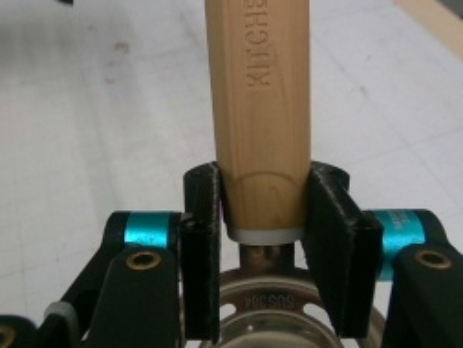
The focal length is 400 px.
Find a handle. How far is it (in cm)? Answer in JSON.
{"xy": [257, 15], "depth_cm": 8.4}
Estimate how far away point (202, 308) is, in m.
0.075
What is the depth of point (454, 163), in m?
0.336
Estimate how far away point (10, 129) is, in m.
0.352
